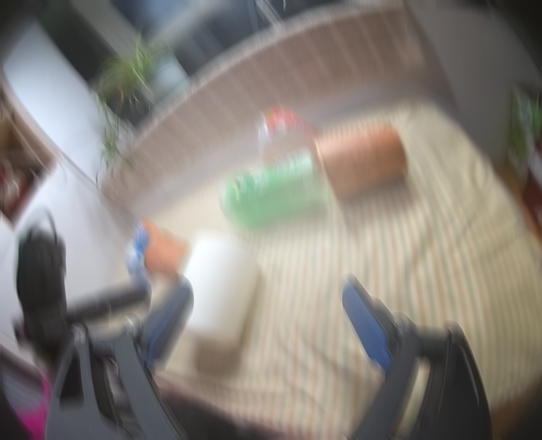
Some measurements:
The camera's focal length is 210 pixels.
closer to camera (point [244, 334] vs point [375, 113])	Point [244, 334].
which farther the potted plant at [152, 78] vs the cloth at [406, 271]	The potted plant.
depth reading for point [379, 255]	158 millimeters.
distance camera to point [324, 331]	148 millimeters.
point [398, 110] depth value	235 millimeters.
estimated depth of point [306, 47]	228 millimeters.
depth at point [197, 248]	186 millimeters.
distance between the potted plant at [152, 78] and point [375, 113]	482 millimeters.
